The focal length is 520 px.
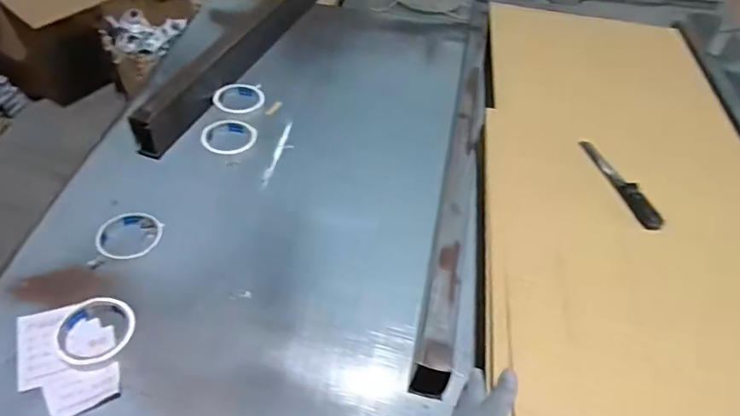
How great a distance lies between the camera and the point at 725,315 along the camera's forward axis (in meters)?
0.649

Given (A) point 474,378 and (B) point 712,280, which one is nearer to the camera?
(A) point 474,378

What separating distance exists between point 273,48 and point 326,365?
0.769 meters

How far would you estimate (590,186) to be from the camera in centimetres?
77.5

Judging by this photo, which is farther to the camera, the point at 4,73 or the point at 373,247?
the point at 4,73

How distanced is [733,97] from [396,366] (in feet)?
2.750

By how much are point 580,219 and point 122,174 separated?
0.715 metres

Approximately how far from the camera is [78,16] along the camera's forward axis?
6.841 feet

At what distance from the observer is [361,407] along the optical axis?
2.046 ft

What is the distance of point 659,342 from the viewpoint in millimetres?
628

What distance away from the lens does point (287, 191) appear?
0.865 m

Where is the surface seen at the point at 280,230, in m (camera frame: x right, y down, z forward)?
(-0.138, 0.035, 0.806)

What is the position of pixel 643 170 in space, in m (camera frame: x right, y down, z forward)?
(0.440, -0.061, 0.835)

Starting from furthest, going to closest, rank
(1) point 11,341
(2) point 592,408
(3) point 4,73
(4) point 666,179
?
(3) point 4,73 > (4) point 666,179 > (1) point 11,341 > (2) point 592,408

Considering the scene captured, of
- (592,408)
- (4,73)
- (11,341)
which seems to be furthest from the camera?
(4,73)

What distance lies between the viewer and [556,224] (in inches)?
28.55

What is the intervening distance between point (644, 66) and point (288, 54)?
73.7 cm

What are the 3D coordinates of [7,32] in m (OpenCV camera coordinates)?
(-1.390, -0.671, 1.987)

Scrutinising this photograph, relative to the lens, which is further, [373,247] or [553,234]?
[373,247]

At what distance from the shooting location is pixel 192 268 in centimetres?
72.8

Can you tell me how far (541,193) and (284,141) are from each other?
1.504 feet

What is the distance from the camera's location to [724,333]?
63.2 cm

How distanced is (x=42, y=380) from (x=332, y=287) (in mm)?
368
